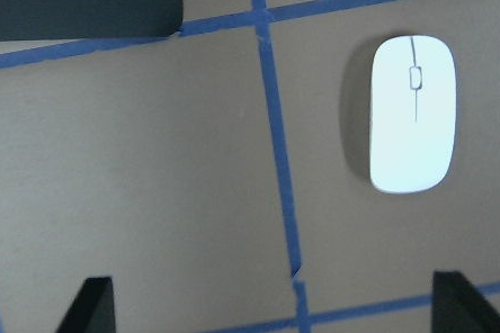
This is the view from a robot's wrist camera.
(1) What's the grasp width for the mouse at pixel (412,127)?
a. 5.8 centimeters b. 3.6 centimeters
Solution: a. 5.8 centimeters
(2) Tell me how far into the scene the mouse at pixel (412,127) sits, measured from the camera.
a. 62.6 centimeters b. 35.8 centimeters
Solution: b. 35.8 centimeters
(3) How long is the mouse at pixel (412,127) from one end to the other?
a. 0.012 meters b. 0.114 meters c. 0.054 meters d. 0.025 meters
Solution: b. 0.114 meters
